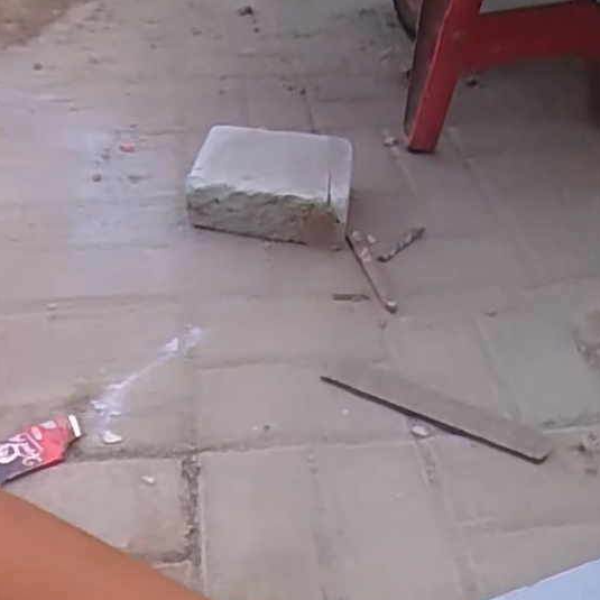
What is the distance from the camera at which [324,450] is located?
66.5 centimetres

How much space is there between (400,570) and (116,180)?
0.625m

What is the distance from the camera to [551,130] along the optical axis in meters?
1.052

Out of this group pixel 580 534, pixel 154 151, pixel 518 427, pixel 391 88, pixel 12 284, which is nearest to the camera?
pixel 580 534

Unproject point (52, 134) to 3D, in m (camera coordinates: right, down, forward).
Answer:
(-0.370, -0.247, 1.071)

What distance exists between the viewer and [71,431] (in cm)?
65.2

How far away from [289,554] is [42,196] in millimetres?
581

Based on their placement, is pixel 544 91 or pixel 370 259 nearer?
pixel 370 259

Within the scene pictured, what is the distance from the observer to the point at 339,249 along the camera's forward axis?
870 millimetres

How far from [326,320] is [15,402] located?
1.069 ft

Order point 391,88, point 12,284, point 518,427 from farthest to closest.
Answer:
1. point 391,88
2. point 12,284
3. point 518,427

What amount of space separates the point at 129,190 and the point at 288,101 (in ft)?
0.997

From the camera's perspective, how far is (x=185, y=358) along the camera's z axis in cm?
74.1

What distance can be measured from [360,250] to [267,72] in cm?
46.7

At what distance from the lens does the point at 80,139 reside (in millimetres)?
1068

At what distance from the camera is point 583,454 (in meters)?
0.670

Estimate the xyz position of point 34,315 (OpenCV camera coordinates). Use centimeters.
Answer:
(-28.8, 1.7, 78.1)

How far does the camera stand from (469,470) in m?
0.653

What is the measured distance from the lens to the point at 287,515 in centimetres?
61.2

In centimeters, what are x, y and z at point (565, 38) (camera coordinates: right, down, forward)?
(35.2, -34.6, 98.1)

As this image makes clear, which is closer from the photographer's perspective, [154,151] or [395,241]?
[395,241]

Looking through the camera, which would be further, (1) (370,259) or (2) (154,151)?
(2) (154,151)

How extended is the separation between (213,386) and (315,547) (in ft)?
0.641
